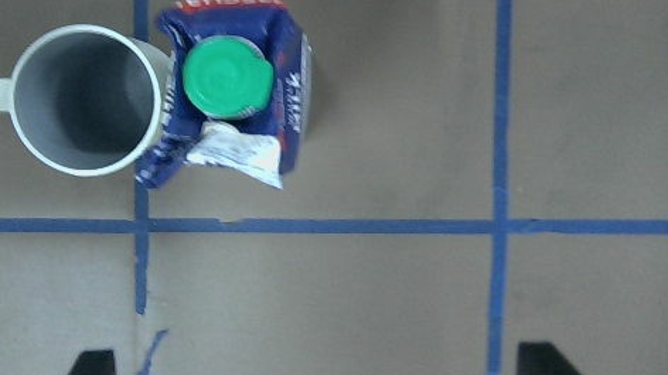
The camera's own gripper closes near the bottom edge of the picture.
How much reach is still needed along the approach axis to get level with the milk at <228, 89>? around 0.097 m
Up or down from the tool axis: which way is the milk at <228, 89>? up
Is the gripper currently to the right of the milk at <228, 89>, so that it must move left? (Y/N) Y
